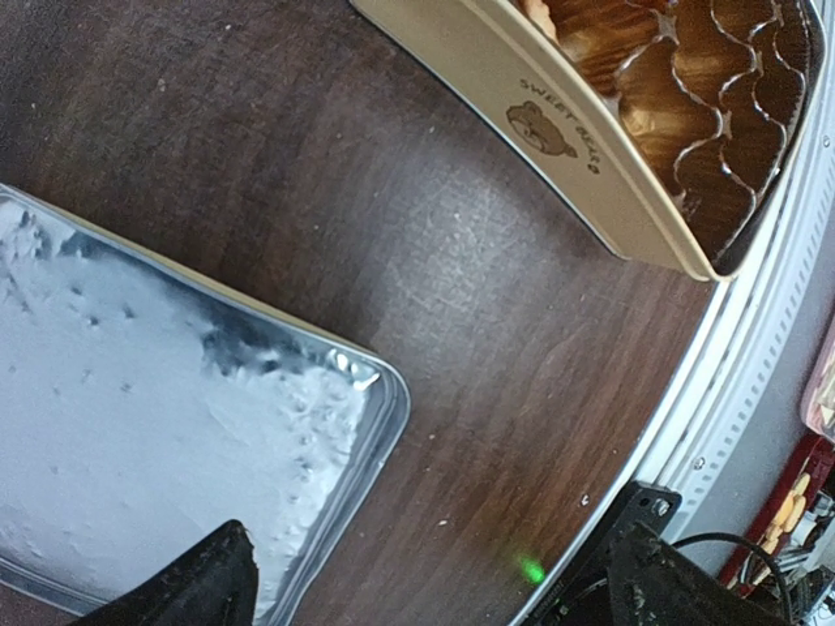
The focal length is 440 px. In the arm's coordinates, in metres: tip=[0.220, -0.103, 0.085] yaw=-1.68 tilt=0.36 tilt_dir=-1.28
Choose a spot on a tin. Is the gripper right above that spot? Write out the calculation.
Tin: pixel (561, 124)
Where the gripper would land: (367, 409)
Error right in the image ≈ 0.054 m
Error up in the image ≈ 0.102 m
Image right, in the arm's axes = (cos(yaw), sin(yaw)) = (cos(-1.68), sin(-1.68)) = (-0.109, -0.994)
Image up, in the arm's axes = (-sin(yaw), cos(yaw)) = (0.994, -0.109)
Move = error right × image right + error up × image up = 0.054 × (-0.109, -0.994) + 0.102 × (0.994, -0.109) = (0.096, -0.065) m
New position = tip + move = (0.220, -0.103) + (0.096, -0.065) = (0.316, -0.168) m
Distance to move = √(0.096² + (-0.065)²) = 0.116 m
Lined up (within 0.02 m)? 0.116 ≥ 0.02, so no
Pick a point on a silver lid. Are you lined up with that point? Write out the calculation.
Silver lid: pixel (144, 391)
Where the gripper would land: (367, 409)
Error right in the image ≈ -0.083 m
Error up in the image ≈ 0.016 m
Image right, in the arm's axes = (cos(yaw), sin(yaw)) = (cos(-1.68), sin(-1.68)) = (-0.109, -0.994)
Image up, in the arm's axes = (-sin(yaw), cos(yaw)) = (0.994, -0.109)
Move = error right × image right + error up × image up = -0.083 × (-0.109, -0.994) + 0.016 × (0.994, -0.109) = (0.025, 0.081) m
New position = tip + move = (0.220, -0.103) + (0.025, 0.081) = (0.245, -0.022) m
Distance to move = √(0.025² + 0.081²) = 0.085 m
Lined up (within 0.02 m)? 0.085 ≥ 0.02, so no
